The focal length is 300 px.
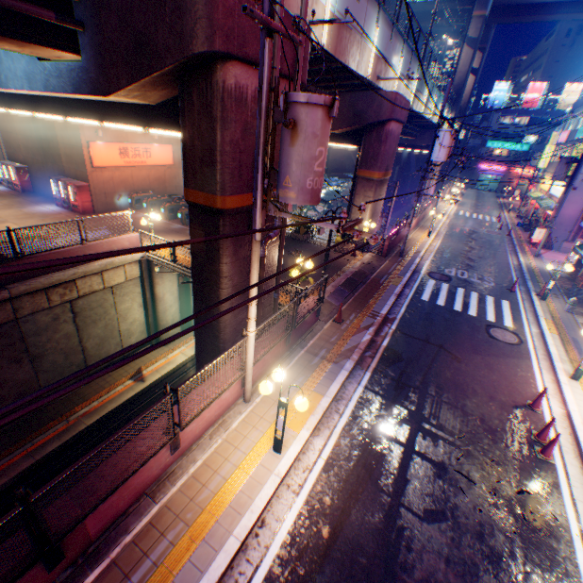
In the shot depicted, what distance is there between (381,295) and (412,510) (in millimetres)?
9778

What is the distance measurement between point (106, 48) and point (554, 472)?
1494 cm

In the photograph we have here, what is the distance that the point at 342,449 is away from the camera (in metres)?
7.62

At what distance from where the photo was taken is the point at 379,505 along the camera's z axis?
6.56 meters

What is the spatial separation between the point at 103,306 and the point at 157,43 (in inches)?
509

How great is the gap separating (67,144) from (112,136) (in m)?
2.98

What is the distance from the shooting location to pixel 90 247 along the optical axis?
1403 centimetres

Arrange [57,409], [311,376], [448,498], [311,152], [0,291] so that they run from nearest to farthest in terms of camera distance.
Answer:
[311,152], [448,498], [311,376], [0,291], [57,409]

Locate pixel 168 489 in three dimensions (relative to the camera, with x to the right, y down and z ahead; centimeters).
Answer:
(-250, 400, 614)

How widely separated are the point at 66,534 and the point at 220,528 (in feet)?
8.13

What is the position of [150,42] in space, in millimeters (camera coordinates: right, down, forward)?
(-2962, -5218, 6225)

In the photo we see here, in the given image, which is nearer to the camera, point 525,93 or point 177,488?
point 177,488

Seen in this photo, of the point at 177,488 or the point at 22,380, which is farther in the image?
the point at 22,380

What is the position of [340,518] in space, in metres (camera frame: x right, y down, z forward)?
(0.99, 4.63, 6.24)

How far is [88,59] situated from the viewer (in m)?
7.31

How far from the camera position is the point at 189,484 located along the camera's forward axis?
20.6ft

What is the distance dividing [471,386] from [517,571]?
518 centimetres

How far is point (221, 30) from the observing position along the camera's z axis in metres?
5.77

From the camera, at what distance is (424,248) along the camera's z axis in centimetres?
2295

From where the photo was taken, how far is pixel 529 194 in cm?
3522

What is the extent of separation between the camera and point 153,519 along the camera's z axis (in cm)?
567

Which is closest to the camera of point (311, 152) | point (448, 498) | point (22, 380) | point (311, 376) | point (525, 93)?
point (311, 152)

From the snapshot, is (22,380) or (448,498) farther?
(22,380)
